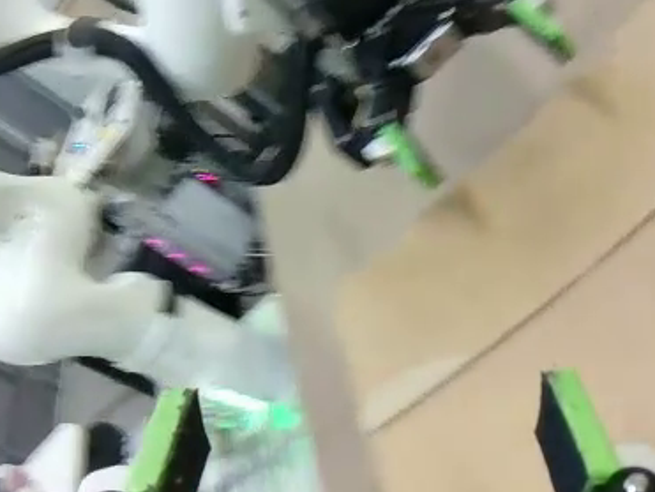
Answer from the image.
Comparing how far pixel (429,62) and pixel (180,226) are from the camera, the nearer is pixel (429,62).
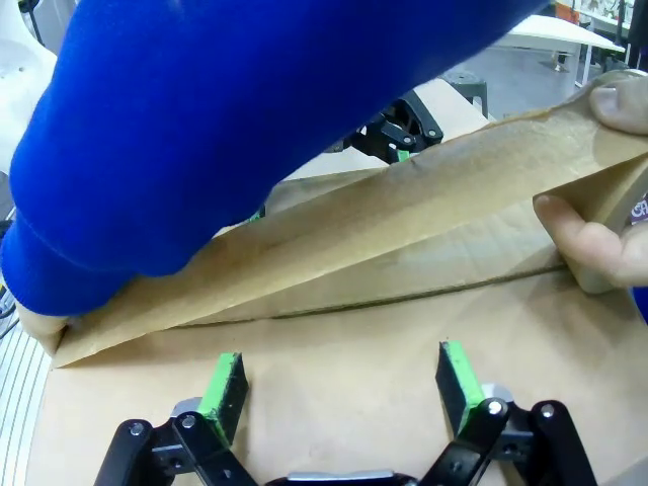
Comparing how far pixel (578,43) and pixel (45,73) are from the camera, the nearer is pixel (45,73).
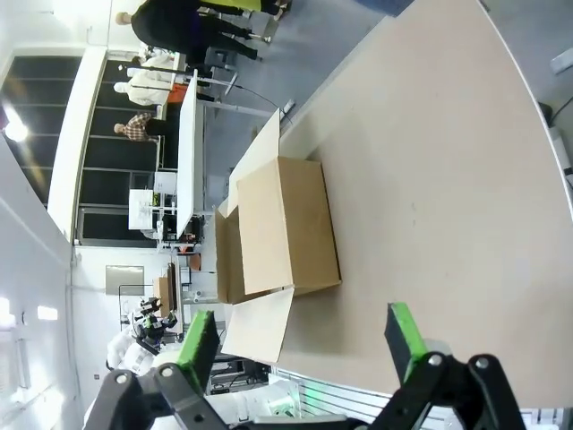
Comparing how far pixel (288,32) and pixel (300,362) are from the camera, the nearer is pixel (300,362).
